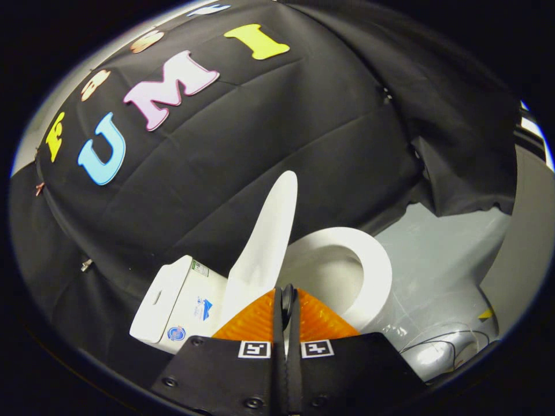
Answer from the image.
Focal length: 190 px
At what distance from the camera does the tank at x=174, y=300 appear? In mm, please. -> 362 millimeters.
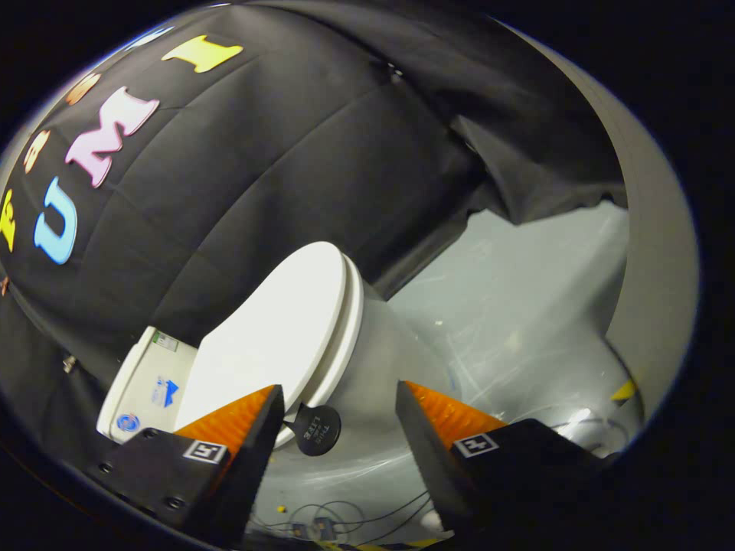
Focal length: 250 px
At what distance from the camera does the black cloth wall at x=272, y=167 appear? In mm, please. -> 596 millimeters.
